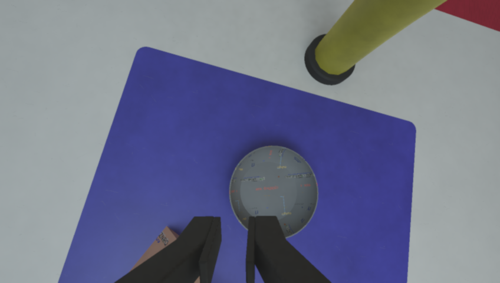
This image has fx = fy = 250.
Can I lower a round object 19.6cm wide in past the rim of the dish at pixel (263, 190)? no
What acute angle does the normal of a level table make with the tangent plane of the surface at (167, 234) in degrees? 35
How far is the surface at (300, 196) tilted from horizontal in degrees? 41
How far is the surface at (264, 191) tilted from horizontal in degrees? 0
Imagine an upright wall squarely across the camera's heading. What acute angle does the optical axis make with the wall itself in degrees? 15
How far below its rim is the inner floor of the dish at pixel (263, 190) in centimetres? 3.2
